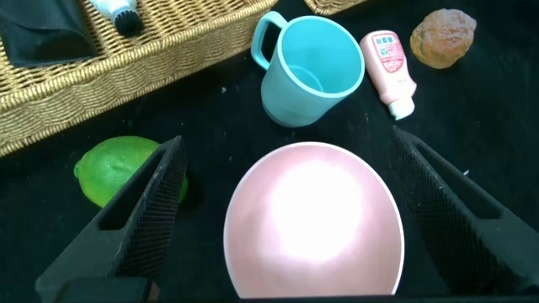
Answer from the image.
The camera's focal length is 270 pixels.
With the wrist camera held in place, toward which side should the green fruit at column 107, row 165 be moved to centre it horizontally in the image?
Right.
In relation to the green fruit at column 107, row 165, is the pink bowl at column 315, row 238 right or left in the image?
Right.
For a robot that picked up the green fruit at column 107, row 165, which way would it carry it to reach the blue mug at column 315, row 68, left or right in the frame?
Right.
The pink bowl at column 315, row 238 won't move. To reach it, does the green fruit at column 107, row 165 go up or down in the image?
Down.
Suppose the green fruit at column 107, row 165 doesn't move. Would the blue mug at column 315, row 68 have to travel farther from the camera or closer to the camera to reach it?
Closer.
